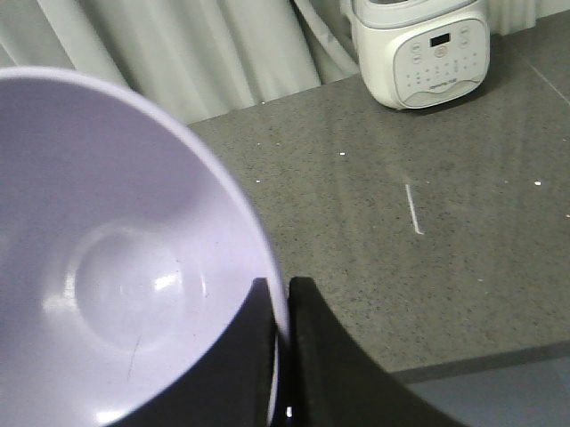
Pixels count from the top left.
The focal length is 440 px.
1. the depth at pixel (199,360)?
Approx. 77 millimetres
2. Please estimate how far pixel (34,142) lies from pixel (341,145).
Approx. 658 millimetres
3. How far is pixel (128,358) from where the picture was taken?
Approx. 162 millimetres
